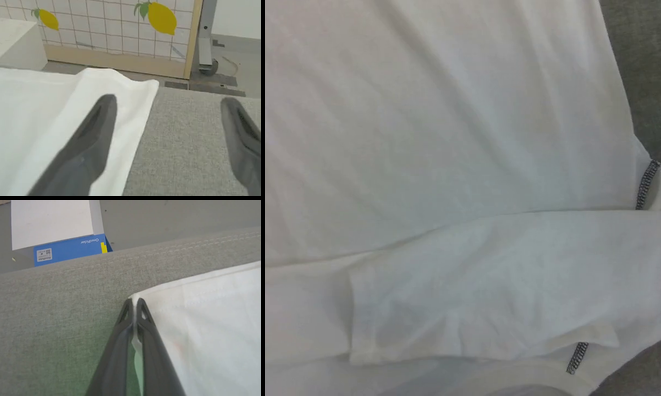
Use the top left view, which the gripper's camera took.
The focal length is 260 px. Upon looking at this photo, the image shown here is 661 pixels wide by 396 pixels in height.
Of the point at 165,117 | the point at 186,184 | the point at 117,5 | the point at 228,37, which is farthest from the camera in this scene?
the point at 228,37

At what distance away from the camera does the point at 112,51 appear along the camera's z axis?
0.81 m

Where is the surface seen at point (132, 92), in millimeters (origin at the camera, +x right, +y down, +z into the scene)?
(2, -6, 257)

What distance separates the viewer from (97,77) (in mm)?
272

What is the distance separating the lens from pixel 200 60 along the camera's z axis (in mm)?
763

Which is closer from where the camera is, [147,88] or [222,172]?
[222,172]

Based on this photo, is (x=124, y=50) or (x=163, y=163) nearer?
(x=163, y=163)

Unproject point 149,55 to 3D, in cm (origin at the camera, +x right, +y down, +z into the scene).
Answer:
(5.7, -12.9, 78.4)

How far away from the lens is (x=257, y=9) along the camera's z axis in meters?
0.78

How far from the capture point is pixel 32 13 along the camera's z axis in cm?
78.3

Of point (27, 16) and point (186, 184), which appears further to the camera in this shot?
point (27, 16)

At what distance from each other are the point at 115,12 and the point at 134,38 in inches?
3.58

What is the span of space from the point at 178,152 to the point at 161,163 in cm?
1.7

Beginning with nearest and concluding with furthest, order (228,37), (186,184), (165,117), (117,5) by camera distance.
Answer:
(186,184)
(165,117)
(117,5)
(228,37)

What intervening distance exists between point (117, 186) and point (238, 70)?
0.78 m

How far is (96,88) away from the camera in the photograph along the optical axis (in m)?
0.26

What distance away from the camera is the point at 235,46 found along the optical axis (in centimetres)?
91.4

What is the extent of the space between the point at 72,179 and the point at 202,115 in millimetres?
180

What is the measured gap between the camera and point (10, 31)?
768 mm

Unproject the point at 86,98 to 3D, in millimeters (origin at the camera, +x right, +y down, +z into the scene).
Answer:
(-40, 0, 246)

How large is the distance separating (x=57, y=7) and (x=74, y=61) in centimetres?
18.6

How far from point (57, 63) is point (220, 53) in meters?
0.57

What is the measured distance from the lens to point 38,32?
2.668 feet
